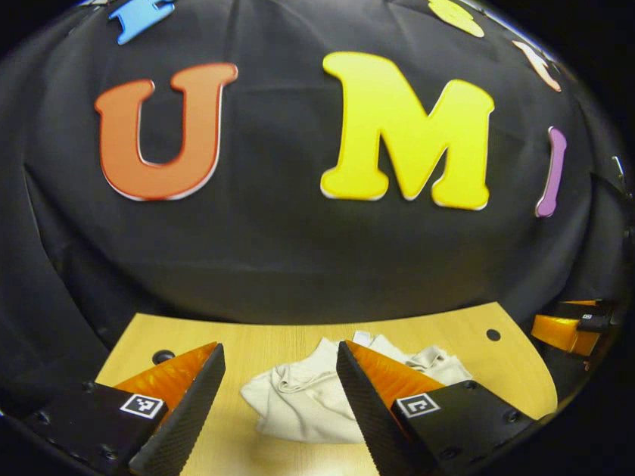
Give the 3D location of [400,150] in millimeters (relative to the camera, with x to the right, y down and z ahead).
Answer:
(137, -158, 352)

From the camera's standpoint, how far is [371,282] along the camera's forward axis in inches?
17.80

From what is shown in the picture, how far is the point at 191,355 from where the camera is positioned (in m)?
0.099

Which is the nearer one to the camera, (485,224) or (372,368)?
(372,368)

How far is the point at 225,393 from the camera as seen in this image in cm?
33.0

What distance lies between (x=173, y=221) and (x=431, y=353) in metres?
0.545

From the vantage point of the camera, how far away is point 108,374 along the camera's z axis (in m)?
0.266

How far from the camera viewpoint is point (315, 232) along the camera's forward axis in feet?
1.367

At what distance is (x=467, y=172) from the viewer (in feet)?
1.180

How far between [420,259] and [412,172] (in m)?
0.175

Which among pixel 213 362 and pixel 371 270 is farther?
pixel 371 270

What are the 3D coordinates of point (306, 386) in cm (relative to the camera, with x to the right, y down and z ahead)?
(-1.0, 26.4, 31.5)

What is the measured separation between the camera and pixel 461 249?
1.331 ft

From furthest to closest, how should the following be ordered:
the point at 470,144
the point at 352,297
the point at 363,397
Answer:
the point at 352,297
the point at 470,144
the point at 363,397

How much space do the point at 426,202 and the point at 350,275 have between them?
0.679ft

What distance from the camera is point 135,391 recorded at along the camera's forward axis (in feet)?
0.179

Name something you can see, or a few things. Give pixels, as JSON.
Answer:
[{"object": "crumpled pale garment", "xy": [303, 402]}, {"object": "wooden table", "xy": [287, 455]}]

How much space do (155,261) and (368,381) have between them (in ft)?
1.474
